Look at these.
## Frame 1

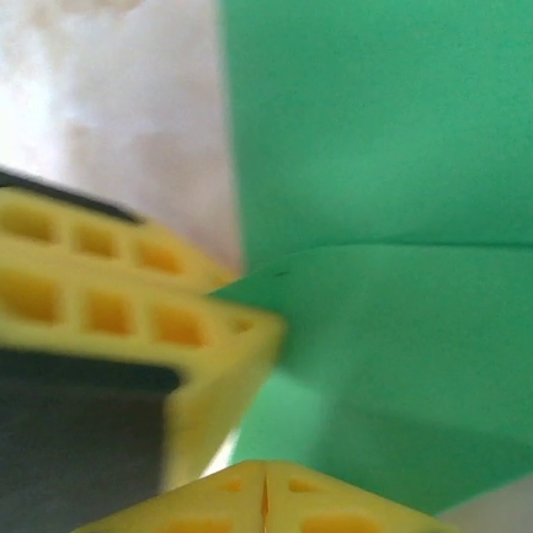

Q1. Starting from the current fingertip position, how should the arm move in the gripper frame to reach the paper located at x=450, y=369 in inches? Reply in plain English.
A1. Reaching the paper located at x=450, y=369 means the fingers travel 1.2 in to the right, 1.0 in up and 0.0 in back.

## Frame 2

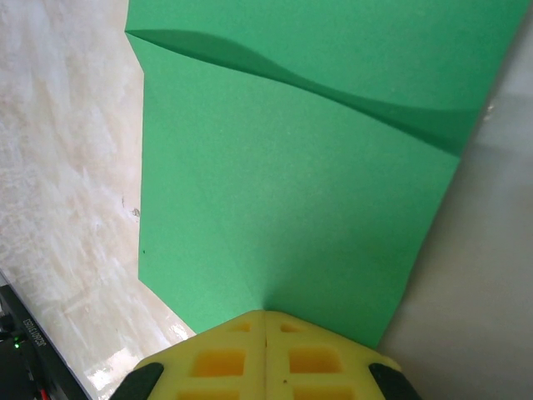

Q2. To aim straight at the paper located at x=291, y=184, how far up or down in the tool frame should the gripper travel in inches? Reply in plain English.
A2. Measured in the wrist cam image, the paper located at x=291, y=184's vertical distance from the end effector's aim line is 1.7 in up.

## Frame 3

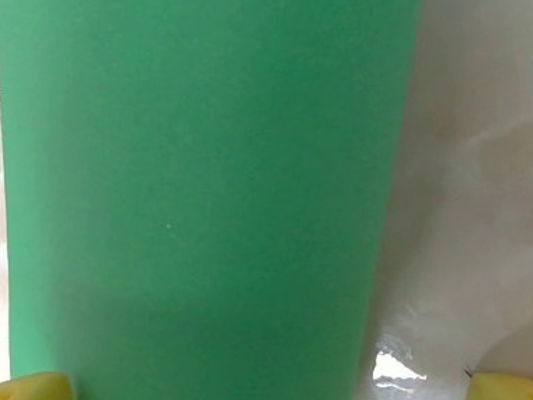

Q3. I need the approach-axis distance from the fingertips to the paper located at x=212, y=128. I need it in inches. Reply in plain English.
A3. Along where the gripper points, the separation between its tips and the paper located at x=212, y=128 is 0.3 in.

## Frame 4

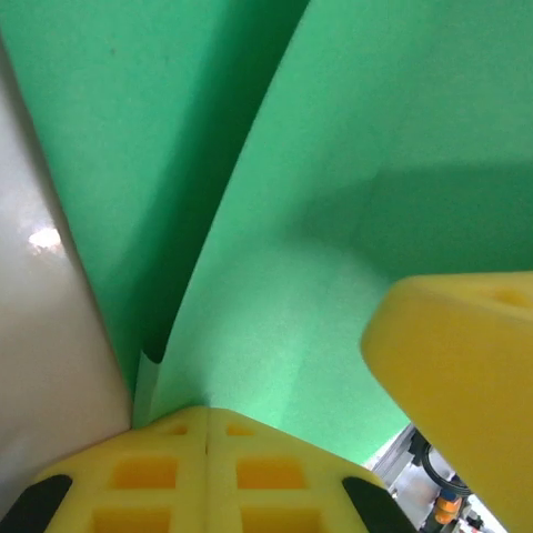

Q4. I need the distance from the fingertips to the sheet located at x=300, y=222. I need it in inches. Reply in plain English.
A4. The distance separating the sheet located at x=300, y=222 from the fingertips is 1.9 in.

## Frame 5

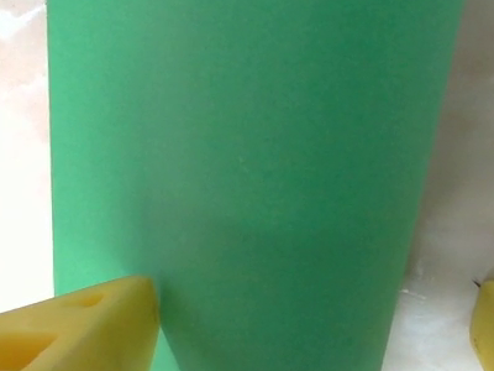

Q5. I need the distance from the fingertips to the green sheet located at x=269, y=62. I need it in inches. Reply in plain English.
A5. The green sheet located at x=269, y=62 lies roughly 1.9 in from the fingertips.

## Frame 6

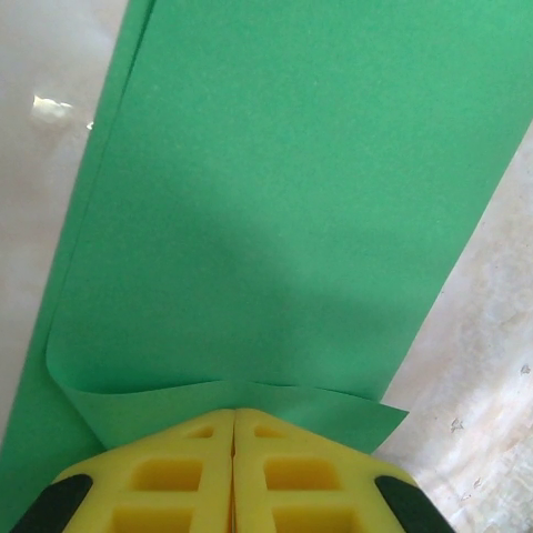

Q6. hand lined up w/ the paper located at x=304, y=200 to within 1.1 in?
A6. No

